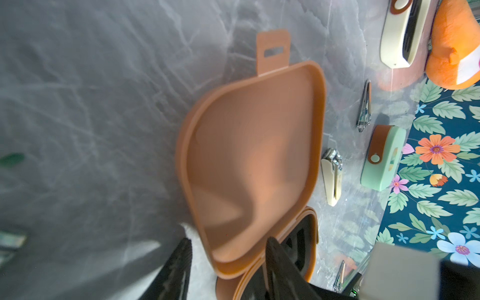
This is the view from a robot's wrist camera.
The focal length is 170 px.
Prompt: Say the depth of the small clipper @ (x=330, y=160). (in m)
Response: The camera sees the small clipper @ (x=330, y=160) at a depth of 0.177 meters.

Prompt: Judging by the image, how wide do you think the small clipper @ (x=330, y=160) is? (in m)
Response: The breadth of the small clipper @ (x=330, y=160) is about 0.021 meters.

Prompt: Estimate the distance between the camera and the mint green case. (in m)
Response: Relative to the camera, the mint green case sits at a depth of 0.281 meters.

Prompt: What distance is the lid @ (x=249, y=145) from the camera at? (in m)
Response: The range from the camera to the lid @ (x=249, y=145) is 0.105 meters.

